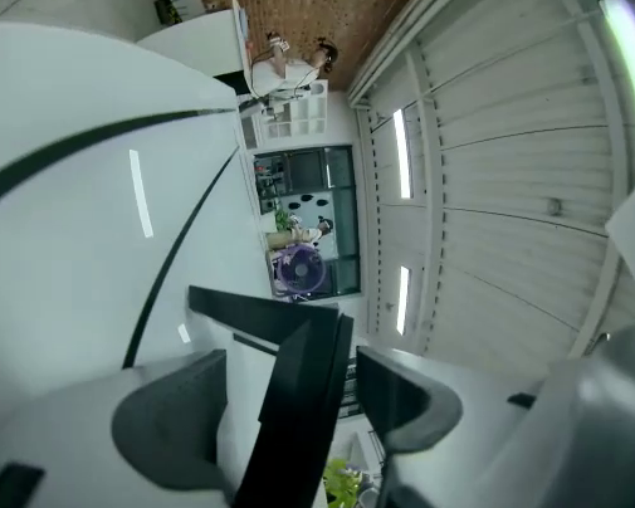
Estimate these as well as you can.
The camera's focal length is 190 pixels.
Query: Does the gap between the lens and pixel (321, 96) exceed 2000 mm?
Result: Yes.
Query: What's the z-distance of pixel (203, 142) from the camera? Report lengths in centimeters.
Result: Roughly 17.1 cm from the viewpoint.
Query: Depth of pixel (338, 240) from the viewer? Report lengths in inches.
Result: It's roughly 177.9 in from the lens.
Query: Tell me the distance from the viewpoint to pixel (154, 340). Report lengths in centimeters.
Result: Depth: 7.5 cm.
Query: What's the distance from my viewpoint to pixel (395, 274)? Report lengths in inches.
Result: I'd say 145.1 in.
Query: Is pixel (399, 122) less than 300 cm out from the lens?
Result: Yes.
